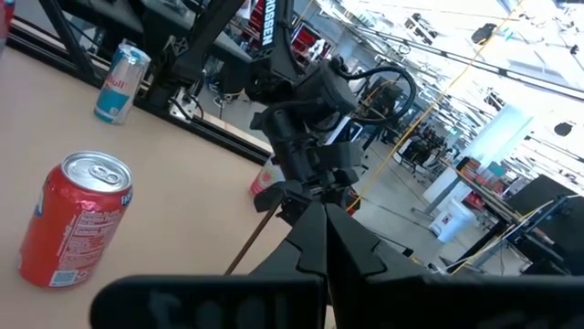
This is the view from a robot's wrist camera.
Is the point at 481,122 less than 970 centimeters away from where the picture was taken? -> Yes
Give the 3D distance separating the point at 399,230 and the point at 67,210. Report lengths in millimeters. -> 3852
